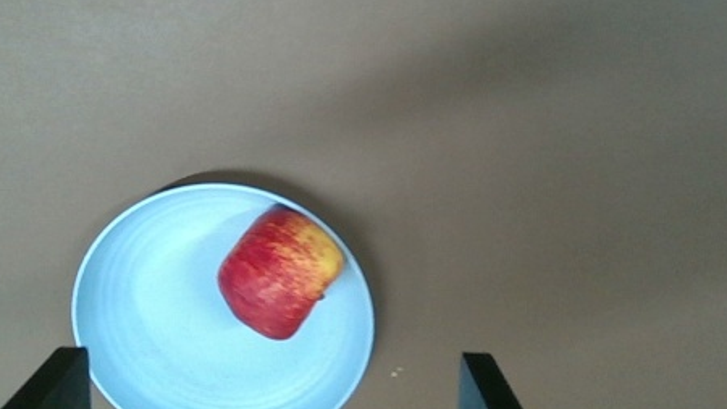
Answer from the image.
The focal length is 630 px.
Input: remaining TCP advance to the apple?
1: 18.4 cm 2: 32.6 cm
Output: 1
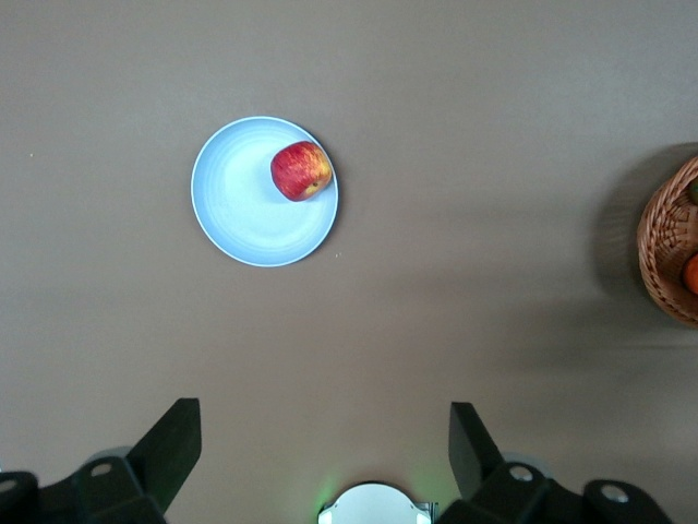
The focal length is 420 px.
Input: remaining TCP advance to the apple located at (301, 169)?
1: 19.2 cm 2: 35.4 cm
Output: 2
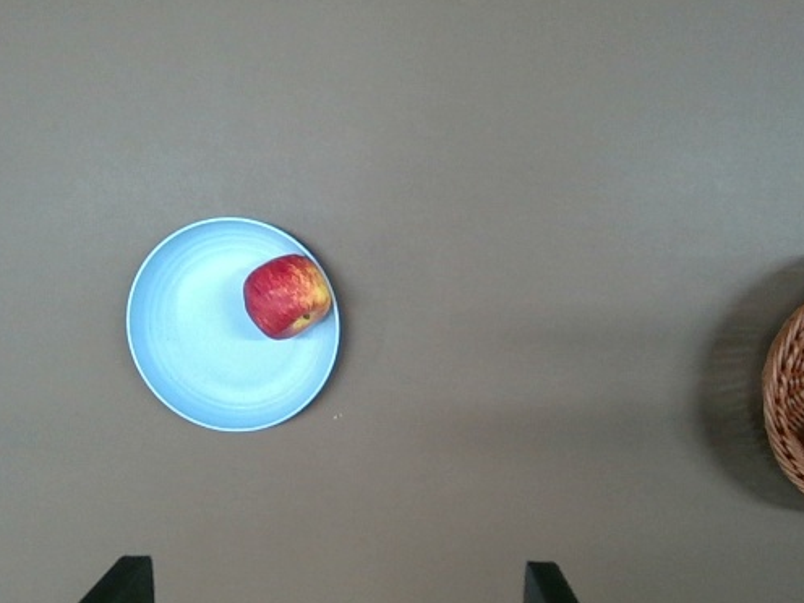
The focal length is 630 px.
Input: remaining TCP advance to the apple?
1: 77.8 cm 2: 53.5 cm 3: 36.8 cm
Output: 3
